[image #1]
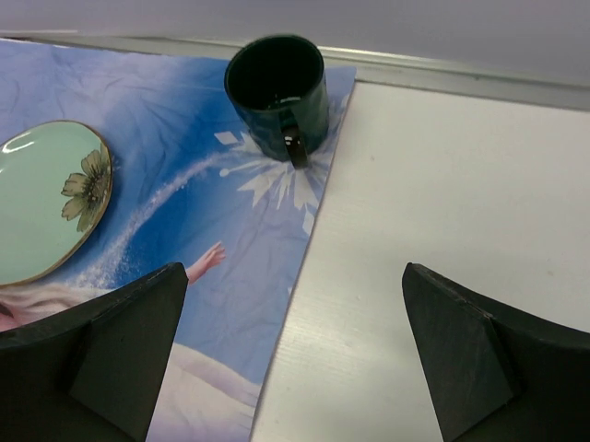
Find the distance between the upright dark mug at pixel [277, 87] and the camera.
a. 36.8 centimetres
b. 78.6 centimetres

a

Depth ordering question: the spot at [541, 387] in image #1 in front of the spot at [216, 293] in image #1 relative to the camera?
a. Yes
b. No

a

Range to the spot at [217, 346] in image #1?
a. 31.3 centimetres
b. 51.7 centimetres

a

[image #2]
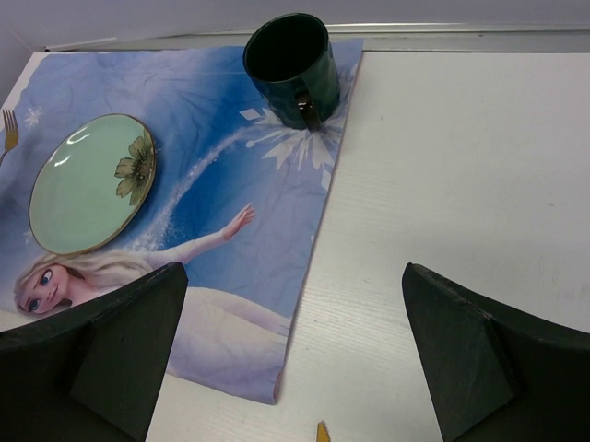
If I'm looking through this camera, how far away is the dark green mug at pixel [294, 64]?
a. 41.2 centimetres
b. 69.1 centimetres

a

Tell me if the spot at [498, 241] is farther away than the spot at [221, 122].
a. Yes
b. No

b

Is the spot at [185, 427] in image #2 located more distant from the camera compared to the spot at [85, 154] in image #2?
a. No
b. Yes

a

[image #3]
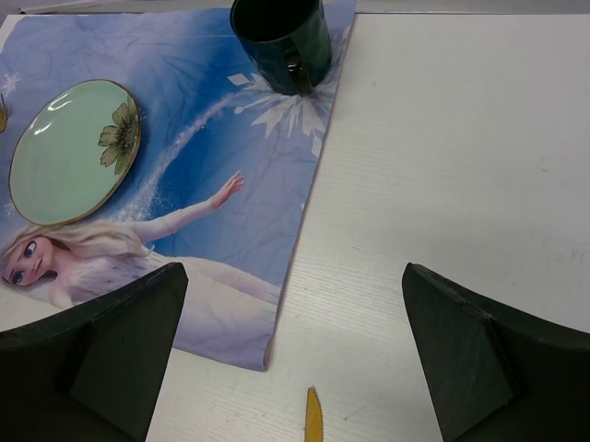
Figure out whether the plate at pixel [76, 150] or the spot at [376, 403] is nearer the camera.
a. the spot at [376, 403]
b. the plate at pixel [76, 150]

a

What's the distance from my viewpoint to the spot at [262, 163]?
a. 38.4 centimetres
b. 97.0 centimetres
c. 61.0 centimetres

a

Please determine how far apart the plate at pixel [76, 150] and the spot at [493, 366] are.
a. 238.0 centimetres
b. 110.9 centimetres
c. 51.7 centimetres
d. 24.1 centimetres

c

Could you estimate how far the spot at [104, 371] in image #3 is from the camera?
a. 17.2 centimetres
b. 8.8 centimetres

b

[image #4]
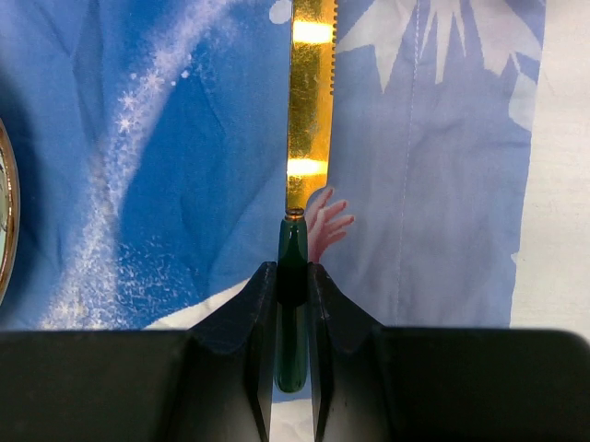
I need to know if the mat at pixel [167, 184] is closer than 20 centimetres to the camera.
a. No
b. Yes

b

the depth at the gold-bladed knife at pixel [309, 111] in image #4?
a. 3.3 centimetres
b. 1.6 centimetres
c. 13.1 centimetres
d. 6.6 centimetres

c

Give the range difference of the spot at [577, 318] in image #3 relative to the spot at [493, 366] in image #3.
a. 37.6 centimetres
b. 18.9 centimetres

b

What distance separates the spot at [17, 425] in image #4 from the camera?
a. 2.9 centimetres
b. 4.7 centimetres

a

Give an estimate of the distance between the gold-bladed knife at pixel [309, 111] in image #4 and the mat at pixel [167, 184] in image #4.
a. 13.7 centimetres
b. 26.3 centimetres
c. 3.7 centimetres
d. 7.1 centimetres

d

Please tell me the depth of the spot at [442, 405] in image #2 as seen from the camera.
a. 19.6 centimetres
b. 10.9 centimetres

b

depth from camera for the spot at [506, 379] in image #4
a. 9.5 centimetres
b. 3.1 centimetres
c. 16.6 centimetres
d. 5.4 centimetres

b

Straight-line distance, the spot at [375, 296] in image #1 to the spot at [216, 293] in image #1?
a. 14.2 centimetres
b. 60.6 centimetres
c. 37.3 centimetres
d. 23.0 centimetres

a

